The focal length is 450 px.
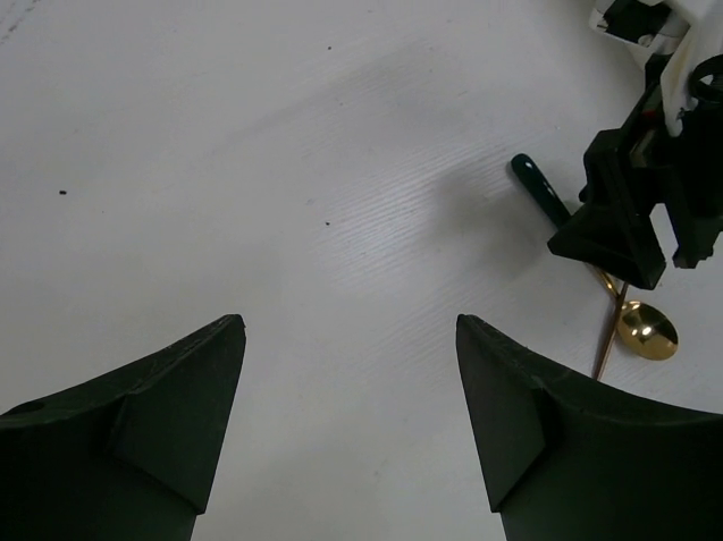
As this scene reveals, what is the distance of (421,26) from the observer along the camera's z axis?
0.357 m

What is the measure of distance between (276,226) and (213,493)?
18.2 cm

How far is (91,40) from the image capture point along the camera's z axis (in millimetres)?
325

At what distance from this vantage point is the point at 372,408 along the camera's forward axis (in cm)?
30.2

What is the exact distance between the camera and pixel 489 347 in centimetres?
10.8

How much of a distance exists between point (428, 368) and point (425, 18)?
0.276 metres

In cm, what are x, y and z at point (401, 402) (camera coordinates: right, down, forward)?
(2.7, 9.1, 30.4)

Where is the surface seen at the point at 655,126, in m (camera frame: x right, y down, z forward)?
(0.143, -0.070, 0.214)

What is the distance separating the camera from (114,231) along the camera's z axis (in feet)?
0.997

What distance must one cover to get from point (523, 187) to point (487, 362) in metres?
0.265

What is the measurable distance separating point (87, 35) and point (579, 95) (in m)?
0.382

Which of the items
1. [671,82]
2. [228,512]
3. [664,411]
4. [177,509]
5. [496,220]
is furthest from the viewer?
[496,220]

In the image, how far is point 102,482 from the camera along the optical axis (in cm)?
7.1

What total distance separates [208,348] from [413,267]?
0.220 meters

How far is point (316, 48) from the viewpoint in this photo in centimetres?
34.4

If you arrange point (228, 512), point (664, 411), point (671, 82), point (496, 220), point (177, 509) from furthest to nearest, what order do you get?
point (496, 220)
point (228, 512)
point (671, 82)
point (177, 509)
point (664, 411)

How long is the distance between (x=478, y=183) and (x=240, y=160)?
17.8 centimetres

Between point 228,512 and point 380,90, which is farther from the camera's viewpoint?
point 380,90

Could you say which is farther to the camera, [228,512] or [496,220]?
[496,220]

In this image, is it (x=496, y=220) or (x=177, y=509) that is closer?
(x=177, y=509)

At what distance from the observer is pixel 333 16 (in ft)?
1.148

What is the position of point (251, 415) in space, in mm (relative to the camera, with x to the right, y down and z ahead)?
(-73, 96, 293)

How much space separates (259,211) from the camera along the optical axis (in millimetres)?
317
